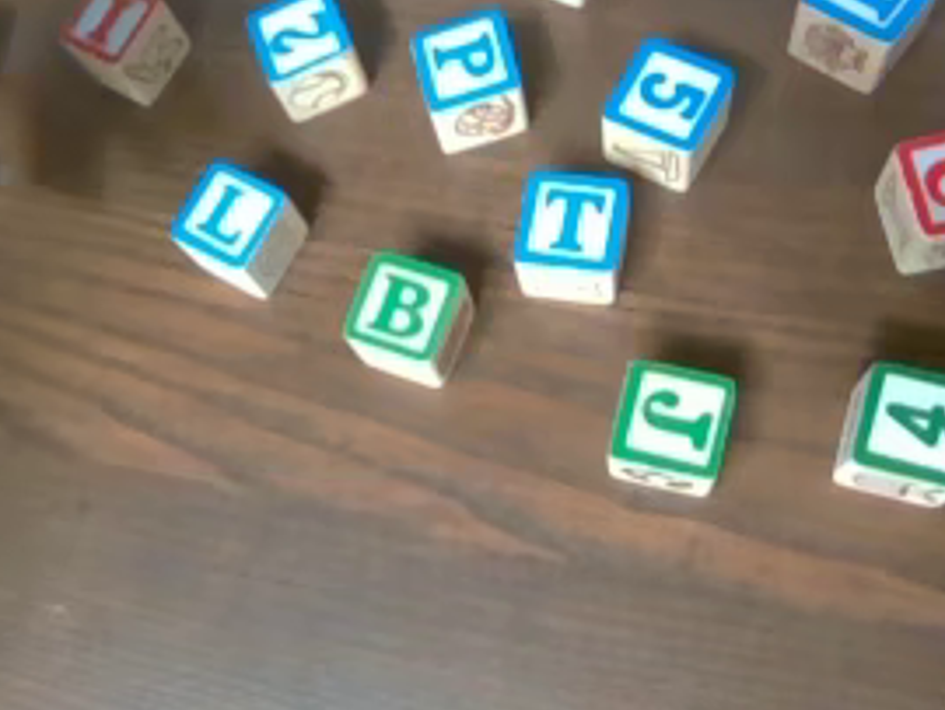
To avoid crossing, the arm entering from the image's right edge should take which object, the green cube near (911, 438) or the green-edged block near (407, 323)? the green cube
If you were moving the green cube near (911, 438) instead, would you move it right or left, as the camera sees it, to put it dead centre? left
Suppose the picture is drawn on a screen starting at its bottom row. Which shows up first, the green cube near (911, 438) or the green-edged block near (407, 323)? the green cube
